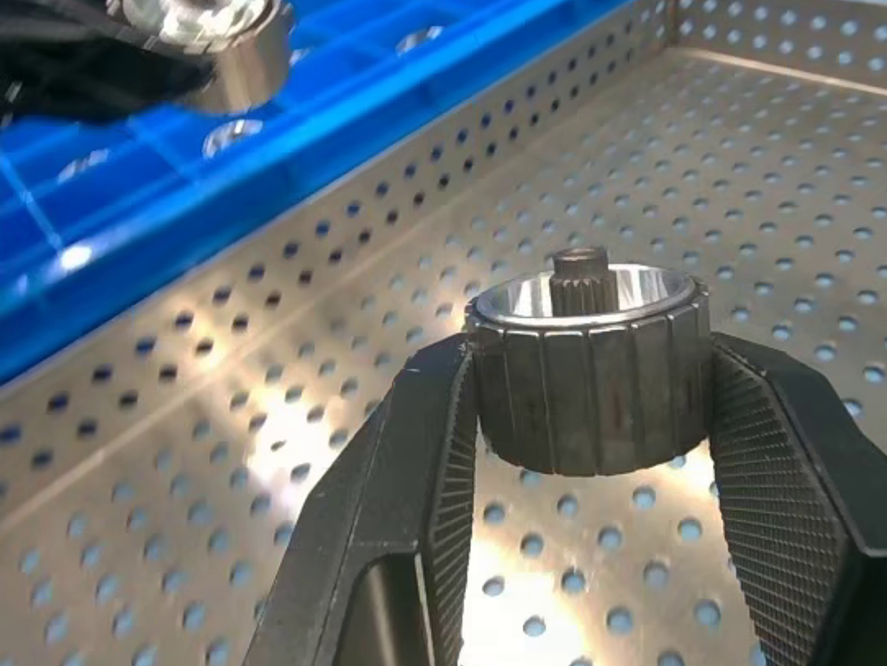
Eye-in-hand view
1. From this photo, how wide is the ribbed silver metal roller at (x=592, y=389)?
(A) 3 centimetres
(B) 2 centimetres
(C) 9 centimetres
(D) 5 centimetres
A
2. In this picture, how far from the camera is the ribbed silver metal roller at (x=592, y=389)?
(A) 8 centimetres
(B) 12 centimetres
A
